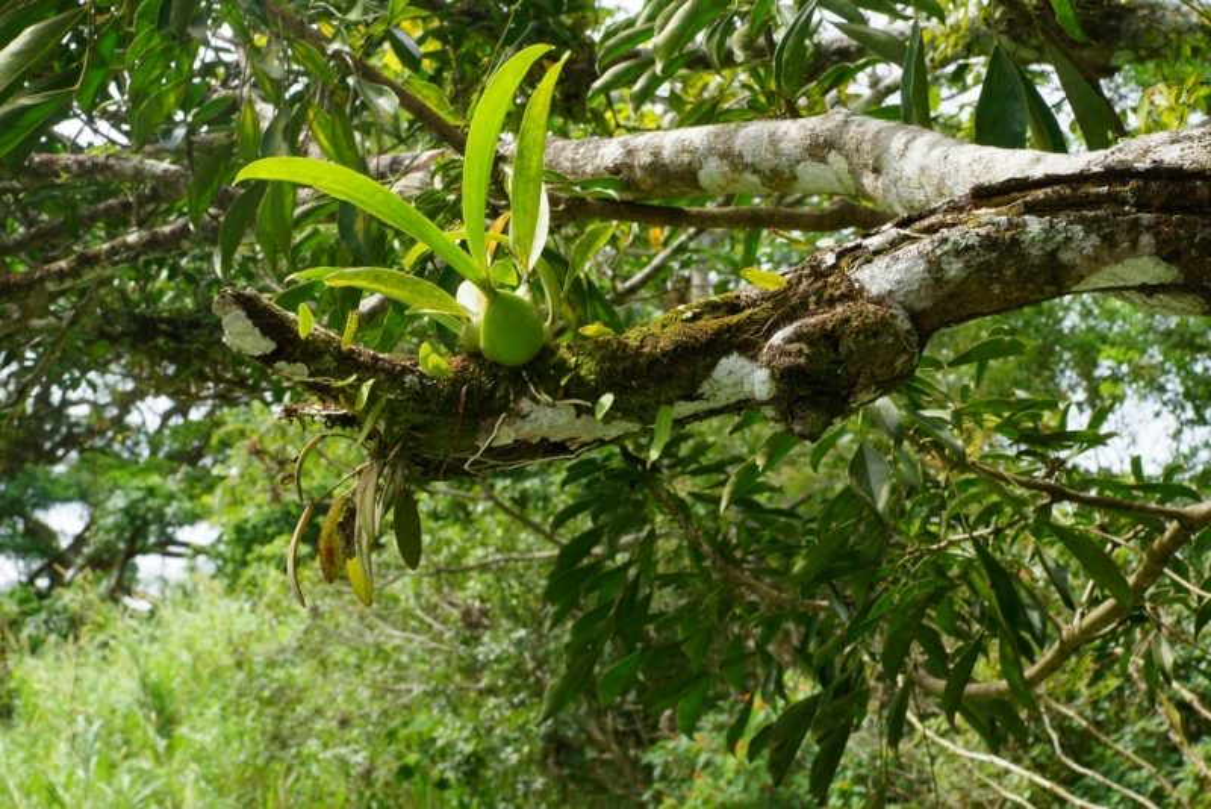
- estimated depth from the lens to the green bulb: 113 cm
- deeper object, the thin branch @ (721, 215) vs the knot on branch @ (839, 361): the thin branch
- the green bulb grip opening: 4 cm
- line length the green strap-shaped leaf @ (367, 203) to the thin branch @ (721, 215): 63 cm
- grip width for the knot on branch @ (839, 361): 10 cm
